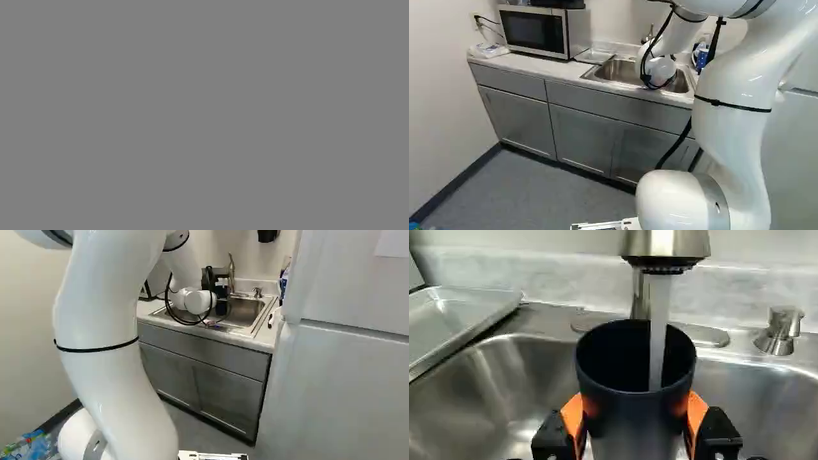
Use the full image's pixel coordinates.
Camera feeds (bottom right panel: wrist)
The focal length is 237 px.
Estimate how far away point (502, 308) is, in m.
0.416
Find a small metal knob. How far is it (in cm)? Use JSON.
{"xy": [782, 329], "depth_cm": 32.5}
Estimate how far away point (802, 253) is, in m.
0.375
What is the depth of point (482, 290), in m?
0.483
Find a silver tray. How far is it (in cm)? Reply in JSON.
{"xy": [442, 321], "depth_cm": 43.4}
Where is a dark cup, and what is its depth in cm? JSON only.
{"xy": [632, 455], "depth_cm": 13.5}
